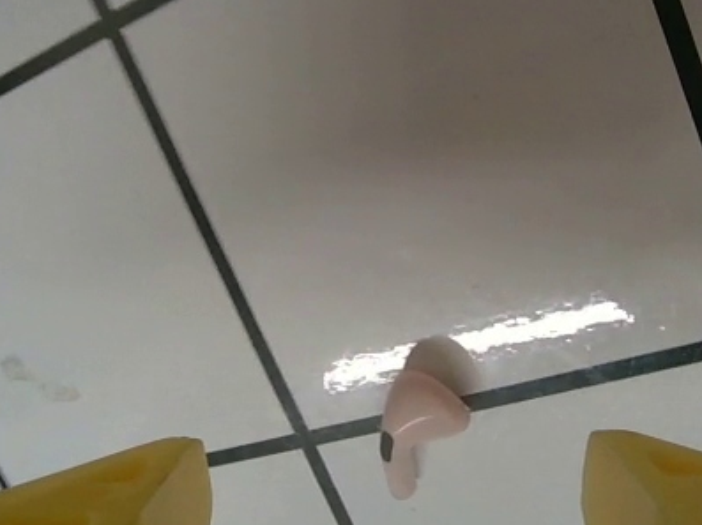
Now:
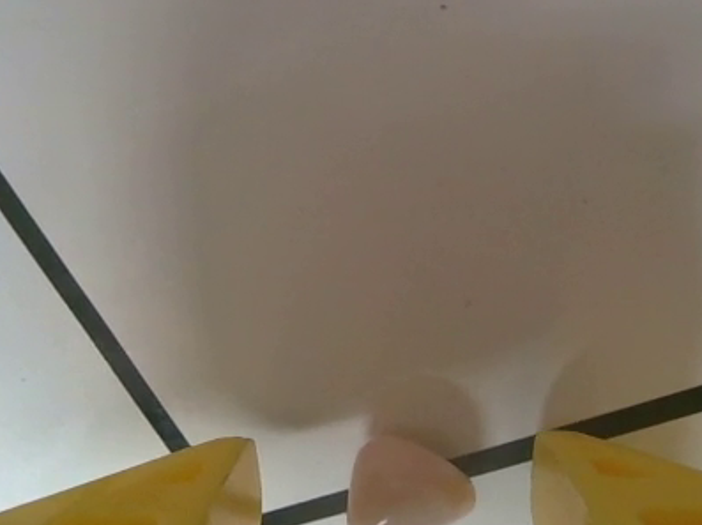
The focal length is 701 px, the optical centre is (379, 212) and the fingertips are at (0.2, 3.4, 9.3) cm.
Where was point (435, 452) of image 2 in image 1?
[447, 386]
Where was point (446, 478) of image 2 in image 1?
[452, 400]
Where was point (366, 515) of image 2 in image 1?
[395, 419]
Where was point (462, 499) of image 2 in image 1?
[461, 416]
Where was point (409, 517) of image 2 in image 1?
[425, 425]
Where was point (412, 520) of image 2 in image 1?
[427, 428]
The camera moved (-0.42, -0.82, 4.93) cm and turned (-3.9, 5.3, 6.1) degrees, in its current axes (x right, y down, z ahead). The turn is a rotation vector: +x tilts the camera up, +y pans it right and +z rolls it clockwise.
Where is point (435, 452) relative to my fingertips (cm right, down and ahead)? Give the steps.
Match in image 1: (447, 386)
Lens distortion: small
Corrected for the turn = (447, 386) rotated by (3.9, -5.3, -6.1) degrees = (397, 331)
Disparity in y = 331 − 452 = -121 px
Pixels from centre = 331 − 212 = 119 px
Depth = (focal length × move down − pixels from centre × move ahead) ÷ disparity = (701 × (-0.82) − 119 × 4.93) ÷ (-121) = (-574.82 − 586.67) ÷ (-121) = -1161.49 ÷ (-121) = 9.6 cm
Right of the camera = (x − centre x) × depth ÷ focal length = (435 − 379) × 9.6 ÷ 701 = 0.8 cm
Down from the camera = (y − centre y) × depth ÷ focal length = (452 − 212) × 9.6 ÷ 701 = 3.3 cm
Offset = (right, down, depth) − fingertips = (0.8, 3.3, 9.6) − (0.2, 3.4, 9.3) = (0.6, -0.1, 0.3) cm
Between the fingers? yes
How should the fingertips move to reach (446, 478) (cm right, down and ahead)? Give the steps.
Match in image 1: (452, 400)
Lens distortion: small
Corrected for the turn = (452, 400) rotated by (3.9, -5.3, -6.1) degrees = (403, 344)
Disparity in y = 344 − 478 = -134 px
Pixels from centre = 344 − 212 = 132 px
Depth = (focal length × move down − pixels from centre × move ahead) ÷ disparity = (701 × (-0.82) − 132 × 4.93) ÷ (-134) = (-574.82 − 650.76) ÷ (-134) = -1225.58 ÷ (-134) = 9.1 cm
Right of the camera = (x − centre x) × depth ÷ focal length = (446 − 379) × 9.1 ÷ 701 = 0.9 cm
Down from the camera = (y − centre y) × depth ÷ focal length = (478 − 212) × 9.1 ÷ 701 = 3.5 cm
Offset = (right, down, depth) − fingertips = (0.9, 3.5, 9.1) − (0.2, 3.4, 9.3) = (0.7, 0.1, -0.2) cm
Between the fingers? yes
